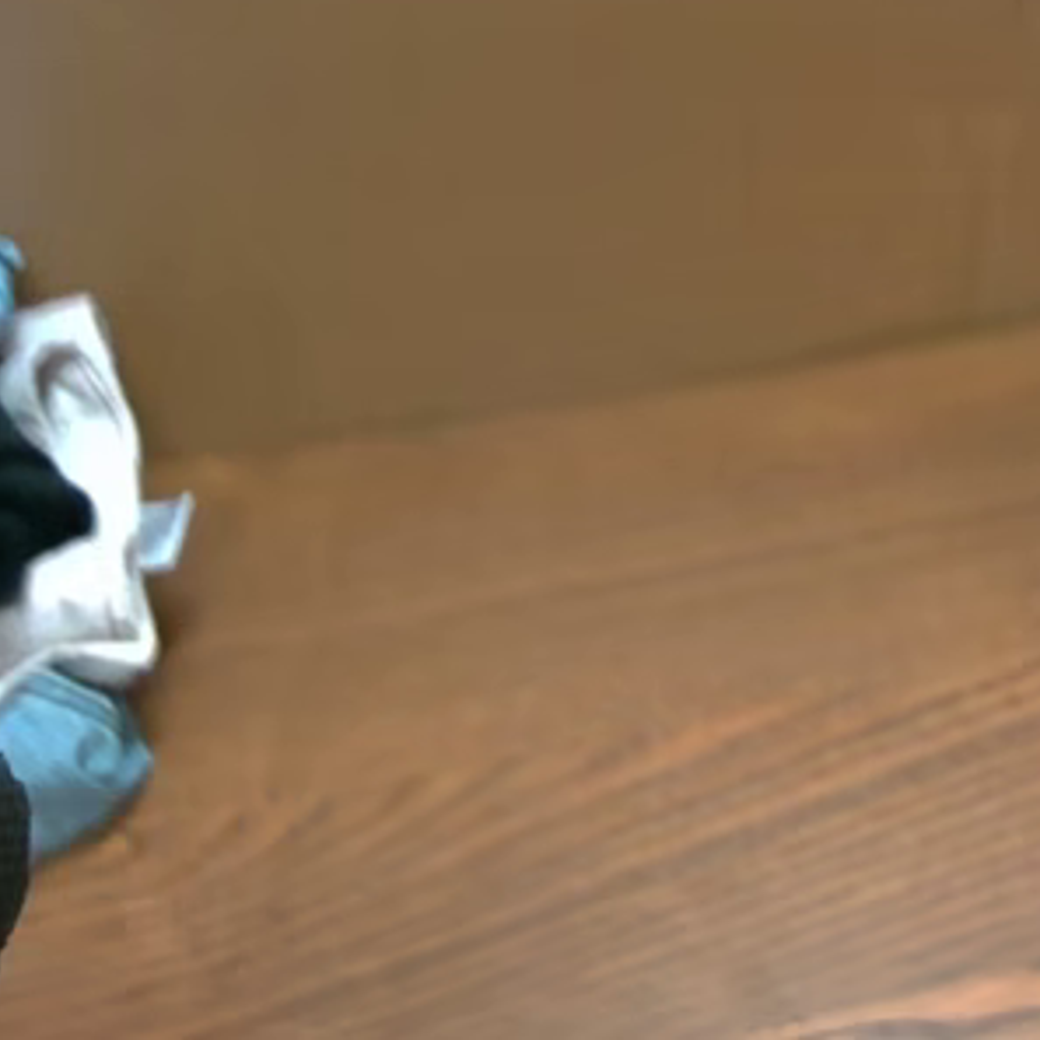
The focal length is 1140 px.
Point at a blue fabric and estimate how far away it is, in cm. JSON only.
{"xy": [64, 730], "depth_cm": 37.1}
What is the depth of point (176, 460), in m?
0.604
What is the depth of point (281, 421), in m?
0.607
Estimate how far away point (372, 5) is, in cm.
50.0
